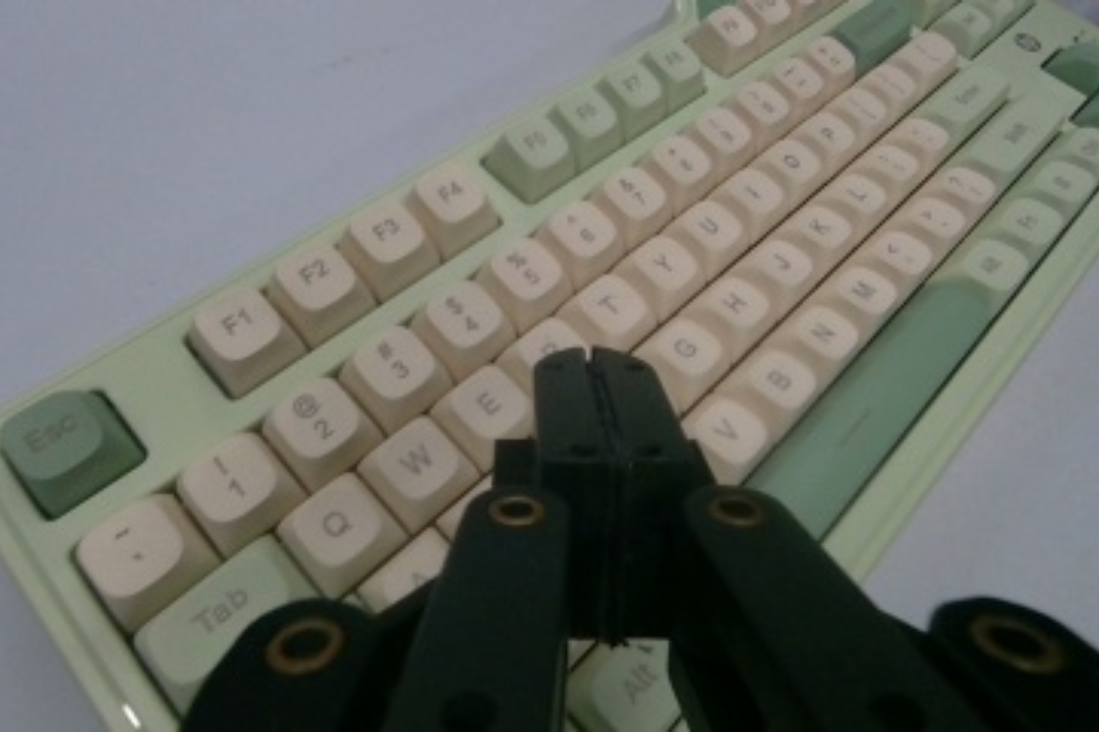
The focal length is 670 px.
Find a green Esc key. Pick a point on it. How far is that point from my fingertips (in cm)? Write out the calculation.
Where the fingertips would meet: pixel (575, 410), depth: about 11.4 cm
Green Esc key: pixel (71, 449), depth: about 11.9 cm
Forward = object depth - fingertip depth = 11.9 - 11.4 = 0.5 cm
Right of the fingertips: about -9.1 cm
Down from the fingertips: about 0.8 cm
Total distance = sqrt(forward^2 + right^2 + down^2) = sqrt(0.5^2 + (-9.1)^2 + 0.8^2) = 9.1 cm
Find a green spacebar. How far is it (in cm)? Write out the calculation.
Pixel: (822, 465)
Edge pixels: (844, 372), (907, 424)
Apparent span = sqrt((907 - 844)^2 + (424 - 372)^2) = 82 px
Actual span: about 1.7 cm
Depth = focal length * actual span / apparent span = 670 * 1.7 / 82 = 13.9 cm
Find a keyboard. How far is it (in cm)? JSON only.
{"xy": [804, 205], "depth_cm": 18.2}
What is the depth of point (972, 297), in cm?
16.6
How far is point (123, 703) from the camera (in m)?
0.11
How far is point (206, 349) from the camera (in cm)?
13.5
